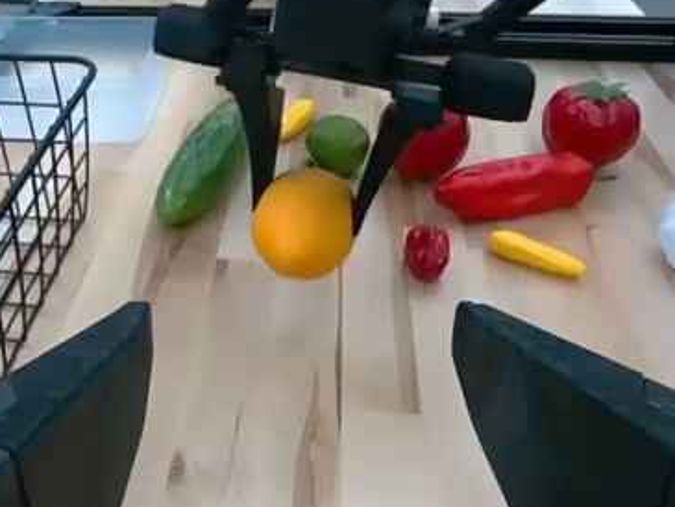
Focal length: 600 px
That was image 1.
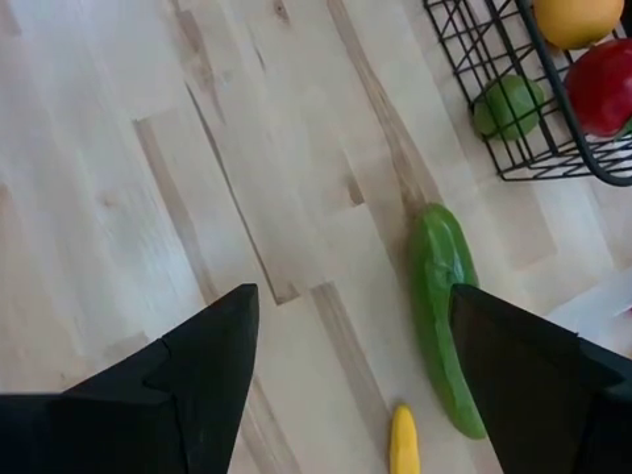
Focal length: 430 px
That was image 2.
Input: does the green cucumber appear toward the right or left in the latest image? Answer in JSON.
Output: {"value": "right"}
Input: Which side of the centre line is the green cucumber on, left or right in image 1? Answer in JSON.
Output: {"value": "left"}
